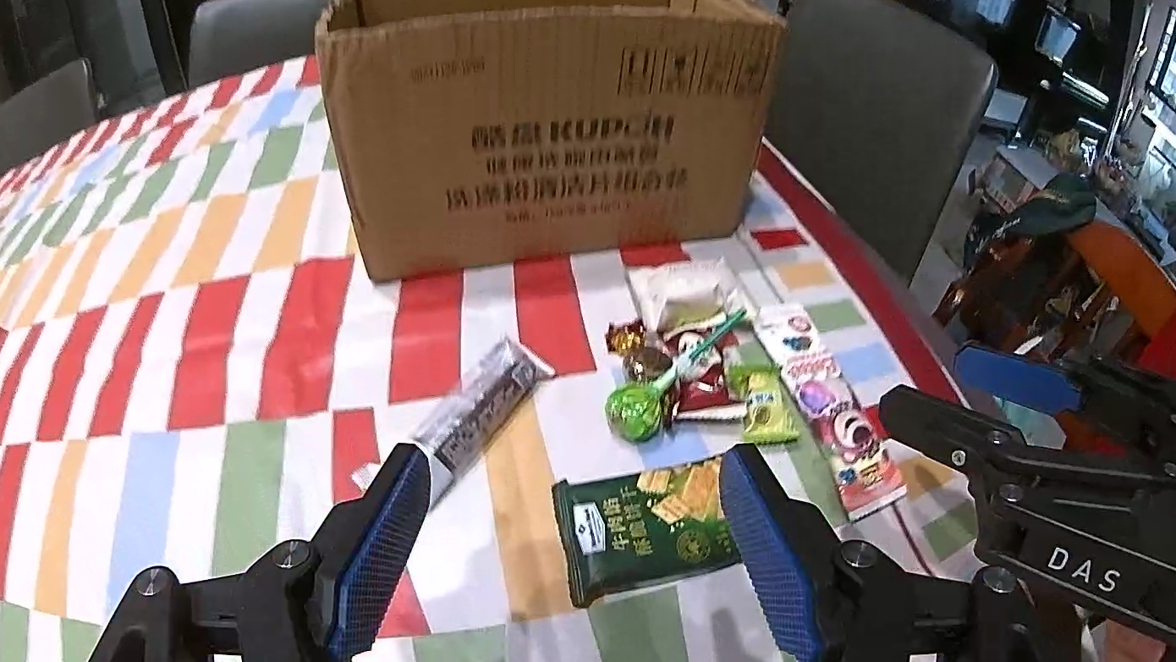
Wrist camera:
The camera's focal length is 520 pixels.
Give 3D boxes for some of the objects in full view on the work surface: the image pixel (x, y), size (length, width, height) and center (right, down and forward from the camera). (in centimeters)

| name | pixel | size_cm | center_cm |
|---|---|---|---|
| green lollipop | [634, 410] | [7.0, 2.2, 2.2] | [4.1, 3.0, 23.7] |
| white snack packet | [669, 298] | [5.6, 3.8, 2.5] | [5.4, -1.8, 27.6] |

